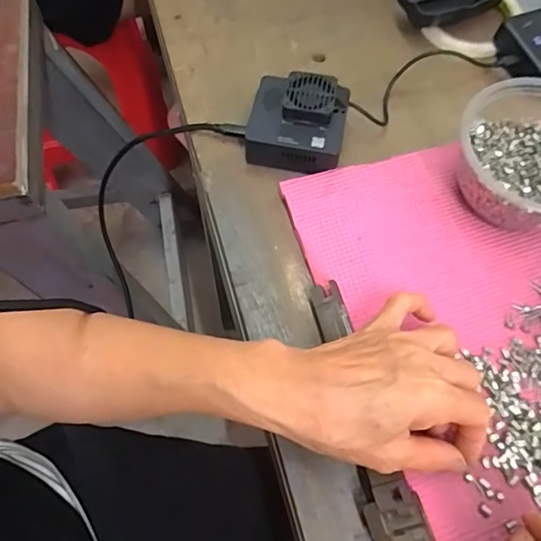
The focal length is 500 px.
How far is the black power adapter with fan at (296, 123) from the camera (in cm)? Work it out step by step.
Edges: (245, 126), (345, 126)
True size: about 8.3 cm
Size in pixels = 345 - 245 = 100 px
Depth = focal length * true size / size in pixels = 500 * 8.3 / 100 = 41.5 cm
